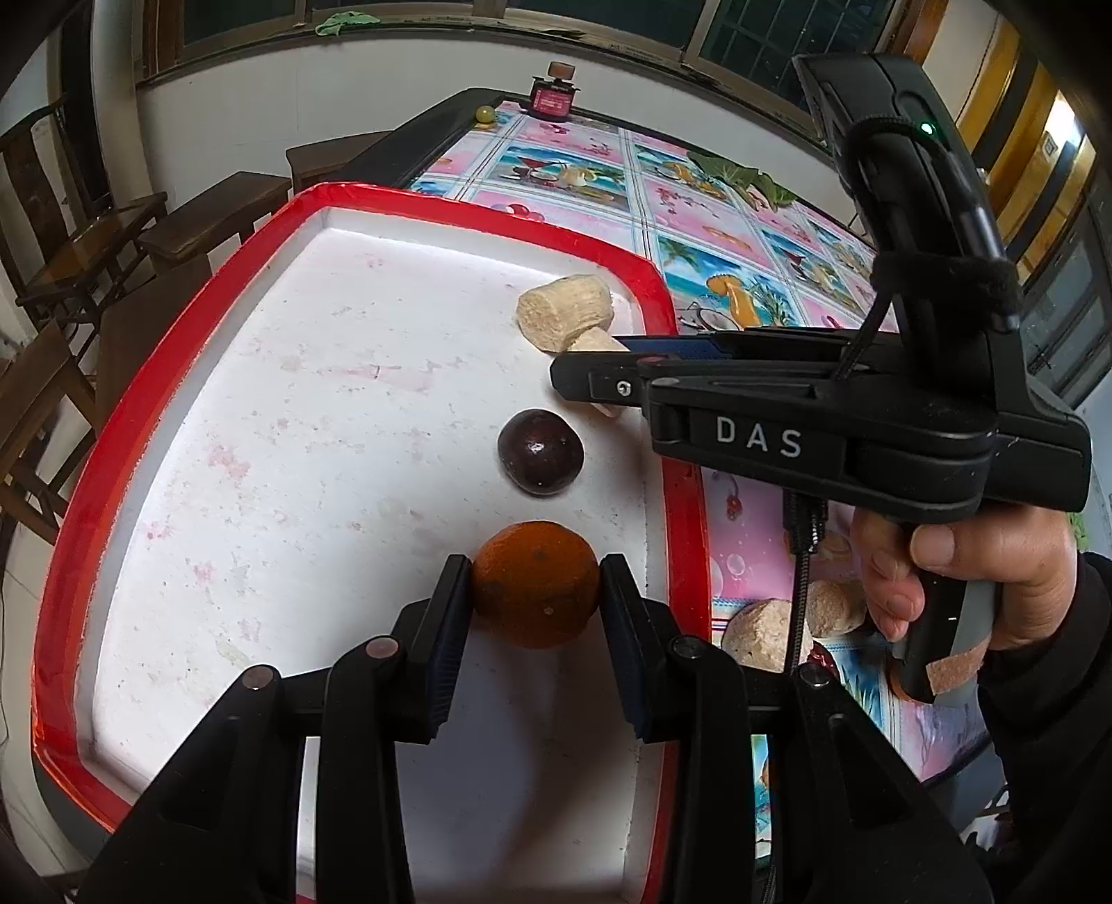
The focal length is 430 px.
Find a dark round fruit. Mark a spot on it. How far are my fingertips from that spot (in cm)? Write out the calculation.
Where the fingertips would meet: at (533, 567), depth ~ 13.1 cm
Dark round fruit: at (538, 447), depth ~ 14.0 cm
Forward = object depth - fingertip depth = 14.0 - 13.1 = 0.9 cm
Right of the fingertips ~ 0.2 cm
Down from the fingertips ~ -3.7 cm
Straight-line distance = sqrt(forward**2 + right**2 + down**2) = sqrt(0.9**2 + 0.2**2 + (-3.7)**2) = 3.8 cm
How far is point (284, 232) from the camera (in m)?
0.174
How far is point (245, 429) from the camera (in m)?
0.137
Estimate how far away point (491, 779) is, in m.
0.101
